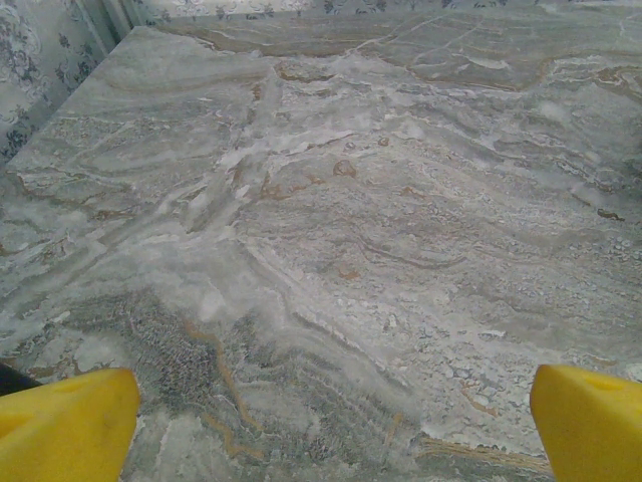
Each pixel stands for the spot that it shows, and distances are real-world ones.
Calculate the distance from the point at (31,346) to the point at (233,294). 3.7 inches
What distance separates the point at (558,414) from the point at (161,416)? 5.4 inches
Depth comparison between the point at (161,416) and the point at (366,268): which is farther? the point at (366,268)
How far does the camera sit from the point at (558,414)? 3.2 inches
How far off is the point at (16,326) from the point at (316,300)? 5.7 inches
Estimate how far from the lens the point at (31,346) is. 7.0 inches
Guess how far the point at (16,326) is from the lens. 7.3 inches
